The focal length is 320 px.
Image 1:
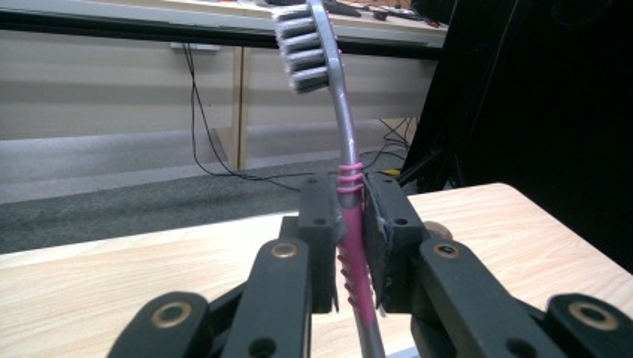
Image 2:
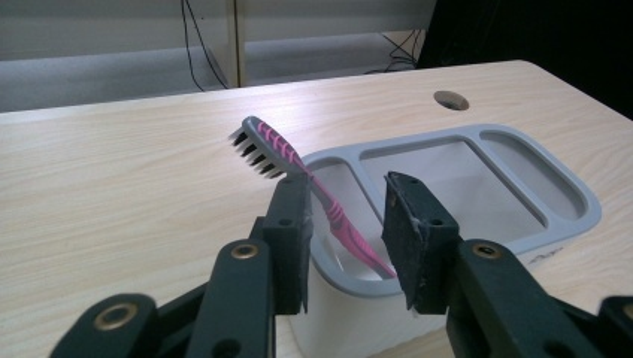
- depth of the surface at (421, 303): 0.08 meters.
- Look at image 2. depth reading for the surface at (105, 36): 1.13 meters.
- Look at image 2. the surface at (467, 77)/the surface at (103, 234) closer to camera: The surface at (103, 234).
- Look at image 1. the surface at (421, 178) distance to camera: 1.58 meters.
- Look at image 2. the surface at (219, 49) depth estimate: 1.36 meters.
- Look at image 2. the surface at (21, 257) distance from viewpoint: 0.22 meters.
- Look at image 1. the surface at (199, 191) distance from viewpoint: 1.45 meters.
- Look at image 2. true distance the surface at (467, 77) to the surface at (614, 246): 0.30 meters.
